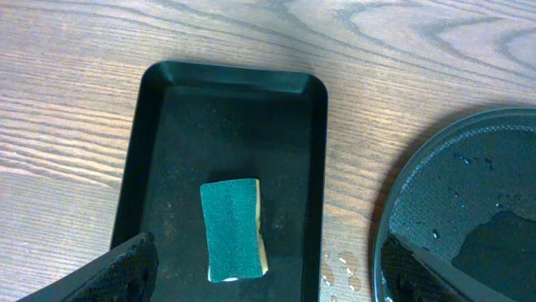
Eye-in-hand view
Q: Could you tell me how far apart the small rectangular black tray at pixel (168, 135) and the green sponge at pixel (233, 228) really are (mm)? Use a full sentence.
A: The small rectangular black tray at pixel (168, 135) and the green sponge at pixel (233, 228) are 128 millimetres apart.
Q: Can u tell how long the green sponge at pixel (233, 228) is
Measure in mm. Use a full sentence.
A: In real life, the green sponge at pixel (233, 228) is about 89 millimetres long.
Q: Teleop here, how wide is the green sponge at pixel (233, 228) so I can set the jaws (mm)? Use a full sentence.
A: The width across the green sponge at pixel (233, 228) works out to 49 millimetres.
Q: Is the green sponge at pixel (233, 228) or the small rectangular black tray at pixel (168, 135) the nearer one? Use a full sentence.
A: Comparing the green sponge at pixel (233, 228) and the small rectangular black tray at pixel (168, 135), the smaller distance from the camera belongs to the green sponge.
